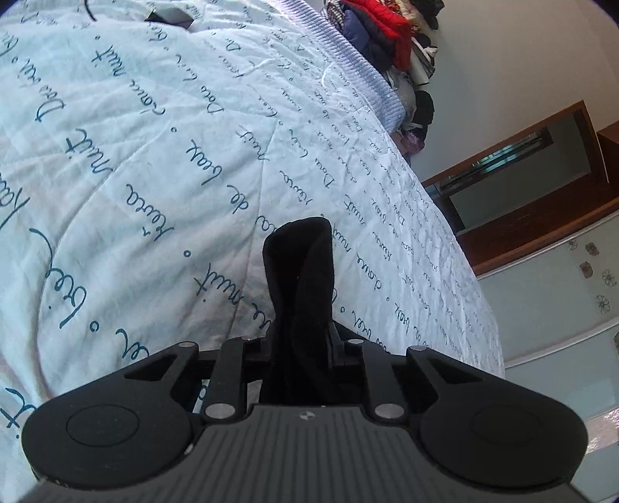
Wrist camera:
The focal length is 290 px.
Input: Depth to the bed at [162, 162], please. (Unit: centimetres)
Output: Around 17.1 cm.
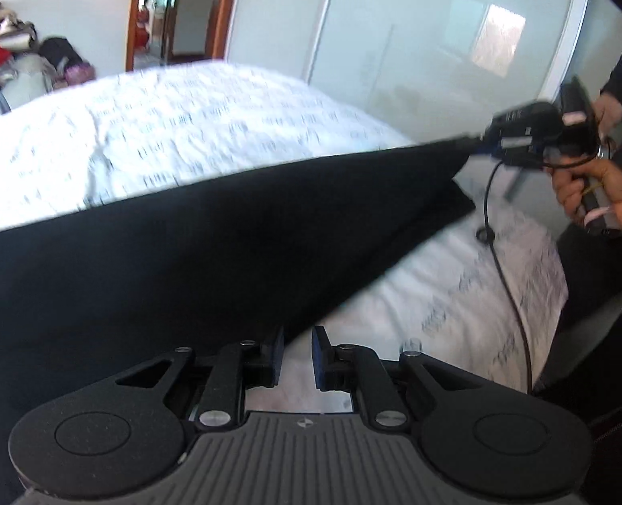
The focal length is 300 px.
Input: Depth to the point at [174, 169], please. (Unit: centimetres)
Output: Around 26.8 cm.
